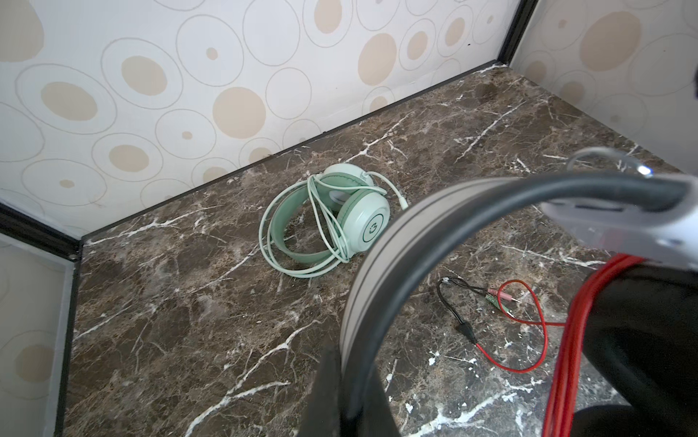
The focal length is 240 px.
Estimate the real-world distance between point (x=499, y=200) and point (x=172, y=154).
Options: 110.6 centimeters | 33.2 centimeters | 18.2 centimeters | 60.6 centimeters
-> 60.6 centimeters
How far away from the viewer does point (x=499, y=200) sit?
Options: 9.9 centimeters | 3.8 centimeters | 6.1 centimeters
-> 6.1 centimeters
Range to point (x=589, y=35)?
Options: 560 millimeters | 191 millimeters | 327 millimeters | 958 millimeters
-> 560 millimeters
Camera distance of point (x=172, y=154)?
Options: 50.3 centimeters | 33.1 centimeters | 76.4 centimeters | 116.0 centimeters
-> 50.3 centimeters
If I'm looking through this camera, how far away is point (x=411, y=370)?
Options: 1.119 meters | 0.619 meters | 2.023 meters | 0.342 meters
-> 0.342 meters
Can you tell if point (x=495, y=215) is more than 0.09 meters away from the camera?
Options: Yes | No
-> No
